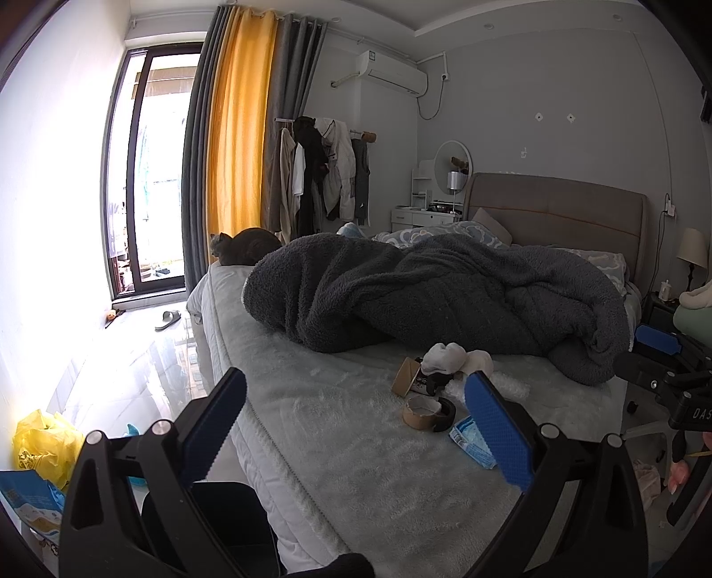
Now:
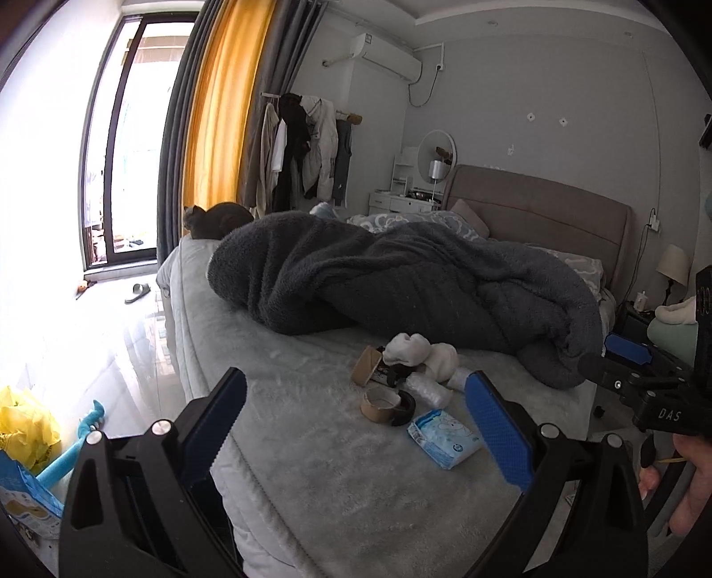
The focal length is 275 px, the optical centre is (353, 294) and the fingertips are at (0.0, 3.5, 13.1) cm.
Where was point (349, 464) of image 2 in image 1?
[395, 470]
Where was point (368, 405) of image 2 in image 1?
[410, 413]
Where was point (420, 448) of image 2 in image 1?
[462, 451]
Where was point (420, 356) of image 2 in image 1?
[456, 364]
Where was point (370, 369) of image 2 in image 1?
[409, 379]
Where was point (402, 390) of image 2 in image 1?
[442, 397]
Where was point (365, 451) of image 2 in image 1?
[410, 457]
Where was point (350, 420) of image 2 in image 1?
[393, 429]
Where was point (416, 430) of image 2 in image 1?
[458, 433]
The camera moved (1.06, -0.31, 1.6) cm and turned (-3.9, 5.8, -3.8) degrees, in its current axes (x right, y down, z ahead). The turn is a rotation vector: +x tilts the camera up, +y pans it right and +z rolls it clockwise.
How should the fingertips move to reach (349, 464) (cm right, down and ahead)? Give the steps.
Same point in image 1: (395, 470)
Lens distortion: too large to triangulate
Depth by eye ~ 22.7 cm
Right of the camera ~ -0.4 cm
Down from the camera ~ 16.3 cm
From the fingertips = (right, down, depth) - fingertips = (-0.4, 16.3, 22.7) - (0.0, 3.5, 13.1) = (-0.4, 12.8, 9.6) cm
Between the fingers? no
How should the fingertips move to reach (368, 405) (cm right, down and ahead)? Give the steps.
Same point in image 1: (410, 413)
Lens distortion: too large to triangulate
Depth by eye ~ 28.9 cm
Right of the camera ~ 1.7 cm
Down from the camera ~ 12.4 cm
From the fingertips = (right, down, depth) - fingertips = (1.7, 12.4, 28.9) - (0.0, 3.5, 13.1) = (1.7, 8.9, 15.8) cm
Between the fingers? no
